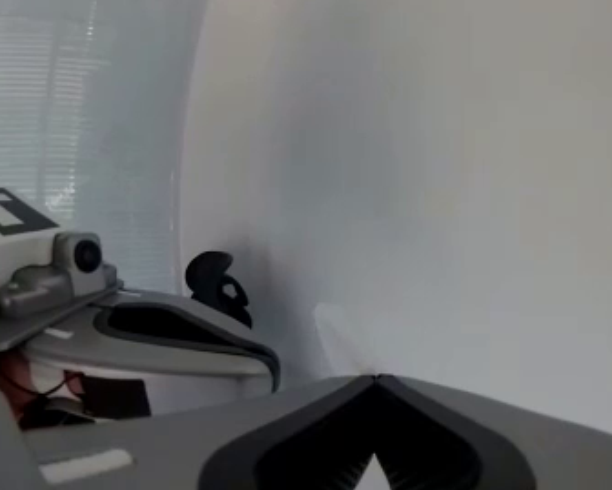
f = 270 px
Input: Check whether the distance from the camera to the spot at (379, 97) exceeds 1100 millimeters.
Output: Nope
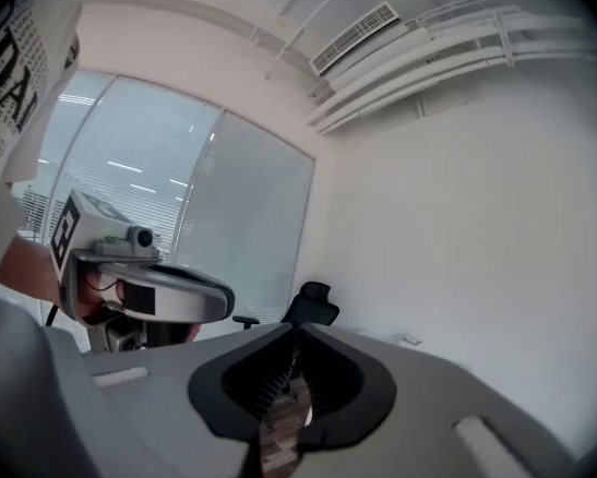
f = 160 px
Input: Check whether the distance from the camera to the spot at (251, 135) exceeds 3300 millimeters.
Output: Nope
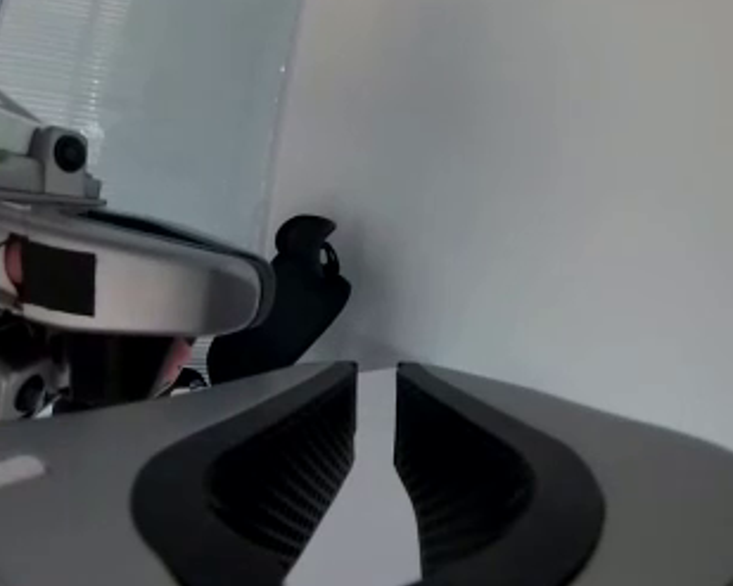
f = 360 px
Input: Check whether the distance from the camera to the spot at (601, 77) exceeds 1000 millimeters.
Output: Nope
